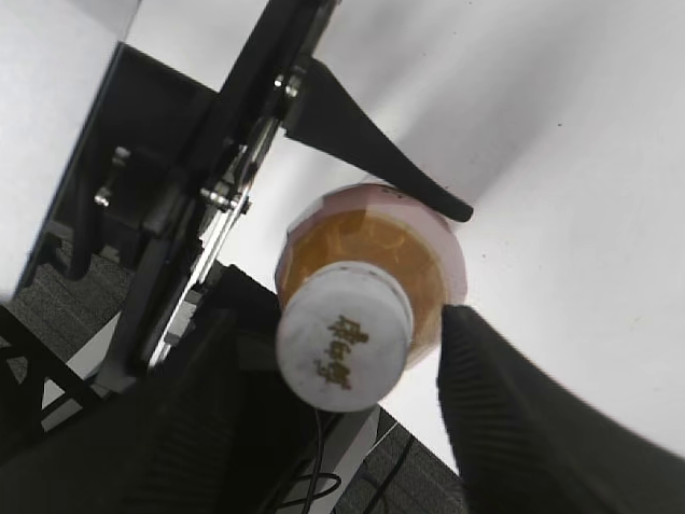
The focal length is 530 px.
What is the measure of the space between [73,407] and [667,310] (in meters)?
0.51

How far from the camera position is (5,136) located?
0.305ft

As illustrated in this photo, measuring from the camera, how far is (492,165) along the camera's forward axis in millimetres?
313

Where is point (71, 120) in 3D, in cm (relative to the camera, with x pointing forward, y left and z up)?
(9.6, 4.9, 2.5)

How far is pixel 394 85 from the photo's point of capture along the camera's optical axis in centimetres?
31.5

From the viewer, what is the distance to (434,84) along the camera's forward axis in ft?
1.02

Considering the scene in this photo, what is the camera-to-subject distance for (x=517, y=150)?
12.15 inches

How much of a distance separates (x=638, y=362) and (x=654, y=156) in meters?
0.12

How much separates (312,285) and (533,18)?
24.9 centimetres

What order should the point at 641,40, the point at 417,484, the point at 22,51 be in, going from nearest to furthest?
the point at 22,51 < the point at 641,40 < the point at 417,484

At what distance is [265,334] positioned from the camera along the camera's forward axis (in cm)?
18.7

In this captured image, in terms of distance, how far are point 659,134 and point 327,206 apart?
0.23 meters

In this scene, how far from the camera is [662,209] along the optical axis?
0.30 m

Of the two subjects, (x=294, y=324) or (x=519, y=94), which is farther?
(x=519, y=94)

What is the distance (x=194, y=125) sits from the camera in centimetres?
15.3

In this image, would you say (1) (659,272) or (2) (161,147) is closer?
(2) (161,147)

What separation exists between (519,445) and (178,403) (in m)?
0.05

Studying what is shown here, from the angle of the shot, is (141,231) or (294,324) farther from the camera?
(141,231)

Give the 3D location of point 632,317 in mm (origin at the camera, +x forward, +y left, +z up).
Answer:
(315, -171, -35)

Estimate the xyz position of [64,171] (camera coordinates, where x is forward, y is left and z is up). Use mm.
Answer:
(99, 52, 16)

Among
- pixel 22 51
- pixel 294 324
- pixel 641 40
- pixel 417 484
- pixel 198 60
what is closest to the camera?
pixel 22 51

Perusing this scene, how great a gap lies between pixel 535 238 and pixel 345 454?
60.4cm

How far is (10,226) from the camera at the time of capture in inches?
3.90
